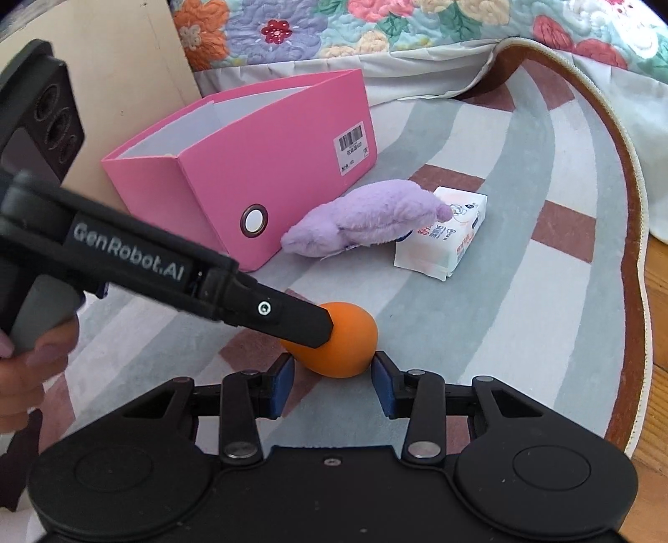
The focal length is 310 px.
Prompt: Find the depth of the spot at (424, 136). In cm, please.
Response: 34.0

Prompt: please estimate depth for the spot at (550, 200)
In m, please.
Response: 0.229

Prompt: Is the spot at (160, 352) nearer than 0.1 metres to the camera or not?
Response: No.

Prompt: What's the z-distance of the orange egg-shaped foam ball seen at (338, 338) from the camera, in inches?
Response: 5.2

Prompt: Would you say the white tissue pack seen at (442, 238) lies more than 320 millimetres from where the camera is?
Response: No.

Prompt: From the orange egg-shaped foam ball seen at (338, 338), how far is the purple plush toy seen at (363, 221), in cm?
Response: 8.2

